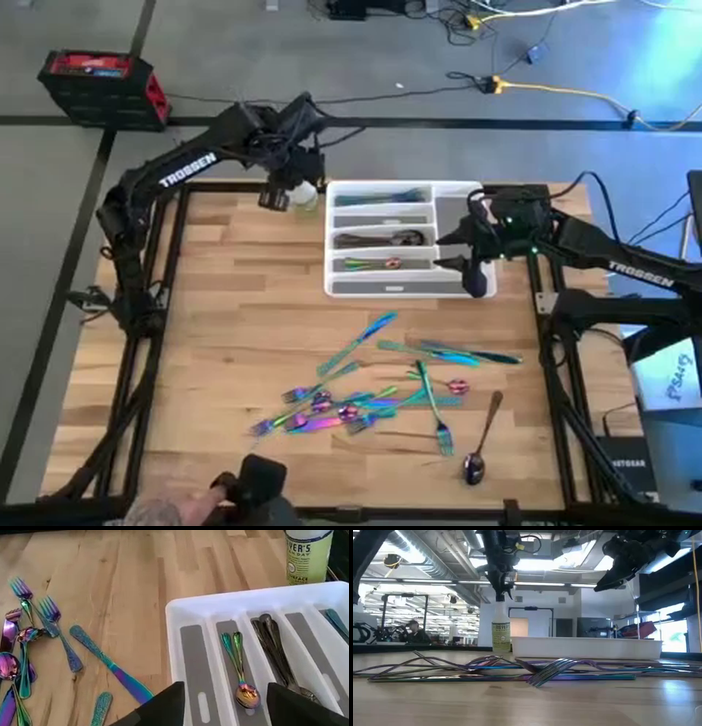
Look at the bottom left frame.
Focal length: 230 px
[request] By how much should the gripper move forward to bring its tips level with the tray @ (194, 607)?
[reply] Around 10.4 inches
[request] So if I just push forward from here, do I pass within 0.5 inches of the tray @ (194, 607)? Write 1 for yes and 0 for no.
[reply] 0
